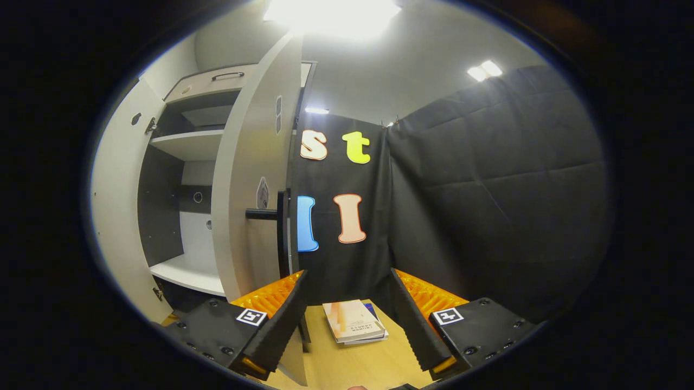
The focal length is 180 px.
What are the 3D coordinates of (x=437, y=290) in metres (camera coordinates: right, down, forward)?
(0.066, 0.075, 0.095)

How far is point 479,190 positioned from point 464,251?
0.317 metres

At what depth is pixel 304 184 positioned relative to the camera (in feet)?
2.786

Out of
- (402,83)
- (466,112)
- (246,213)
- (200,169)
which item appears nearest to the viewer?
(246,213)

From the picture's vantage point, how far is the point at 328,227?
0.864 metres

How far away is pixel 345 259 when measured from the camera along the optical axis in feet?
2.885

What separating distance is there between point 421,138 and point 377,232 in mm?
690

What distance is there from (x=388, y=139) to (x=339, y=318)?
1.252 m

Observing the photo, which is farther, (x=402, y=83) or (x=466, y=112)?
(x=402, y=83)

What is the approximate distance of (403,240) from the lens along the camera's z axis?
91.0 cm

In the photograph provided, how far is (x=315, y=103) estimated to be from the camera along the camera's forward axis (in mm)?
1043

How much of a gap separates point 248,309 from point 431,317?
102 mm

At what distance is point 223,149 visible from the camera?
11.7 cm

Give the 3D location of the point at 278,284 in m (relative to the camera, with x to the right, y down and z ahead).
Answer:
(-0.055, 0.079, 0.116)

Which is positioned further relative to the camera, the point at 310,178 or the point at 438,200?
the point at 310,178

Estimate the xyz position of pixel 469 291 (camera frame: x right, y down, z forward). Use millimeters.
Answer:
(573, 487, 531)

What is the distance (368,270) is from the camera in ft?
3.075

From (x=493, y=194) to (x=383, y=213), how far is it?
66.1 centimetres

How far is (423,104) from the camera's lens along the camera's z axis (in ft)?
3.292

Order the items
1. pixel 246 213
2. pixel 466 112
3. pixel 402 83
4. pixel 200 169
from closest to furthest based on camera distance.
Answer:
pixel 246 213 → pixel 200 169 → pixel 466 112 → pixel 402 83

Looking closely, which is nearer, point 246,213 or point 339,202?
point 246,213

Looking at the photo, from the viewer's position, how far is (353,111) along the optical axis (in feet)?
3.742

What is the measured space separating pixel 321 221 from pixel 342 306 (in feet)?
1.586
